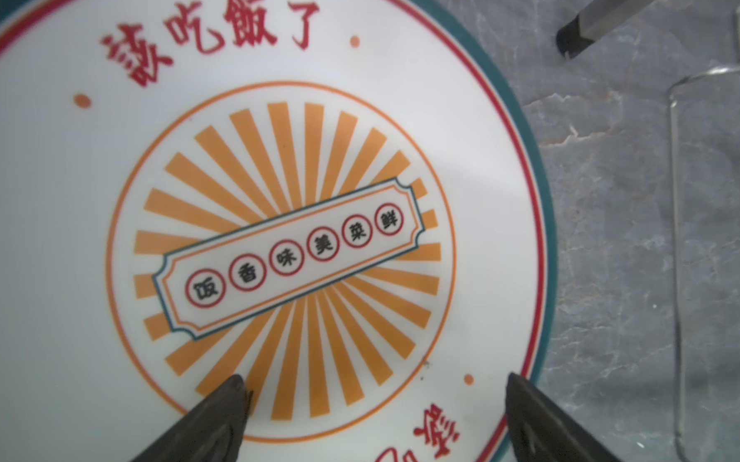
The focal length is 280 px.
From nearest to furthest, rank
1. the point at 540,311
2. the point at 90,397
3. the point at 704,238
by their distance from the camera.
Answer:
the point at 90,397 → the point at 540,311 → the point at 704,238

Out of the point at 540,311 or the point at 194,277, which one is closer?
the point at 194,277

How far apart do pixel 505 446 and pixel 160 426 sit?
13.6 centimetres

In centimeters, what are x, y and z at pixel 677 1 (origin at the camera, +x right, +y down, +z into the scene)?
(19.5, -13.7, 16.9)

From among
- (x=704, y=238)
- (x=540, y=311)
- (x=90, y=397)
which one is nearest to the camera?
(x=90, y=397)

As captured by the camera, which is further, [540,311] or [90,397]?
[540,311]

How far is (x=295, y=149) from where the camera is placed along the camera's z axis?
0.354 feet

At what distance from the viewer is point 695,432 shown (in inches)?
6.35

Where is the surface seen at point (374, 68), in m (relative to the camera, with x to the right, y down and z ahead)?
(0.002, -0.060, 0.109)

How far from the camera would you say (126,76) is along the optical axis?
9.0 centimetres

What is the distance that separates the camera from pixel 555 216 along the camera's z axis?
0.467 feet

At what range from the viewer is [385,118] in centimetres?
11.5

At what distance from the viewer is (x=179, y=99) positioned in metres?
0.10

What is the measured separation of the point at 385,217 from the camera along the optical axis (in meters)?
0.12

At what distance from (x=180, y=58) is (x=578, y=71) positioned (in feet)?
0.62

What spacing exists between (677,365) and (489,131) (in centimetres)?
17.8

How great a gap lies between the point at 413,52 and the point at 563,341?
14.9cm

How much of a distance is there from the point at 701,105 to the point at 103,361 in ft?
1.08

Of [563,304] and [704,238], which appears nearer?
[563,304]

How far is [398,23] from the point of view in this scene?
105mm

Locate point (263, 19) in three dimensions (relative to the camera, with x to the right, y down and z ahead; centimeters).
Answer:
(-3.8, -7.0, 9.9)

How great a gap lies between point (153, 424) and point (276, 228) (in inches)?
2.78

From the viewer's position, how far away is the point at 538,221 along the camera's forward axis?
128 mm
